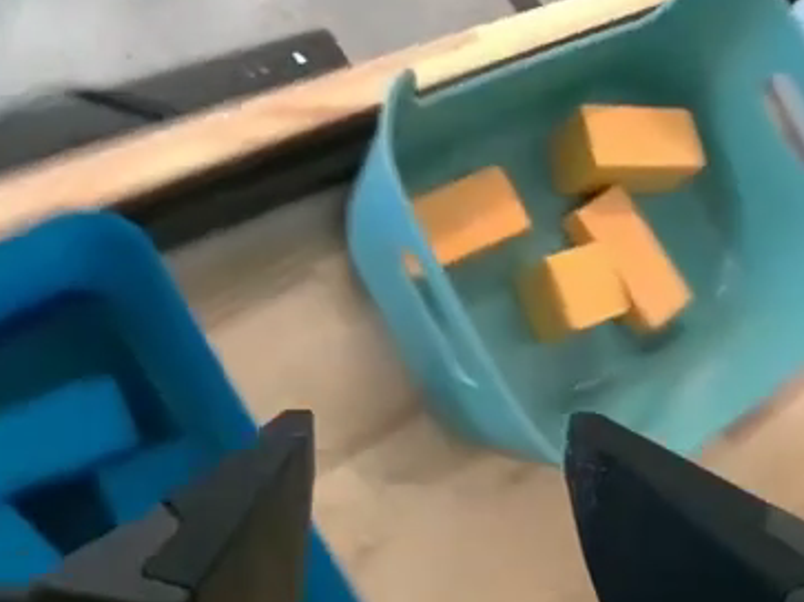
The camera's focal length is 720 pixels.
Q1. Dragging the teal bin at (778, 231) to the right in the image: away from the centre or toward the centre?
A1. Away from the centre

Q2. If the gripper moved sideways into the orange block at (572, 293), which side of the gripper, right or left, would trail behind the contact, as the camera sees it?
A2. Left

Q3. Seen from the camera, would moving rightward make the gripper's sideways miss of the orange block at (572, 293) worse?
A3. No

